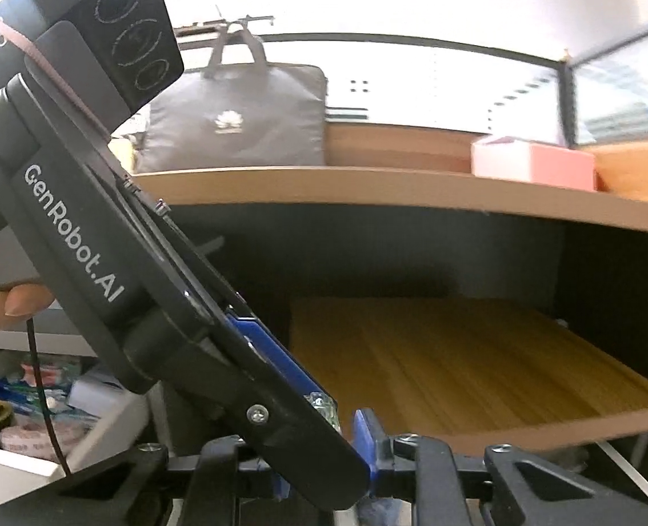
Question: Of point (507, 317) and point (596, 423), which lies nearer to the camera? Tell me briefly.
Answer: Should be point (596, 423).

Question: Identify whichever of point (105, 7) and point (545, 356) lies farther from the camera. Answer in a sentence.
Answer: Point (545, 356), it's more distant.

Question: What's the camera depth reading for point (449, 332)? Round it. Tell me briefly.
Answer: Approximately 51 cm.

